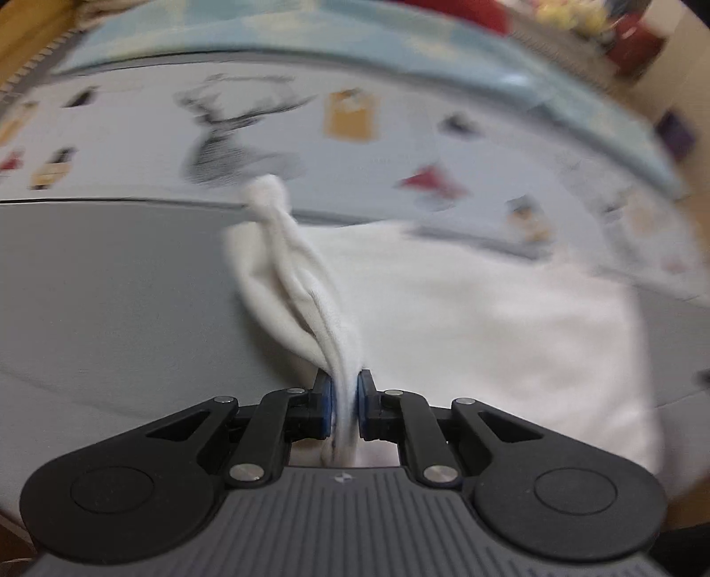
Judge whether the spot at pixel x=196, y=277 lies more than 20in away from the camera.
no
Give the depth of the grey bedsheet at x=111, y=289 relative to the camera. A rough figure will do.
The grey bedsheet at x=111, y=289 sits about 0.24m away.
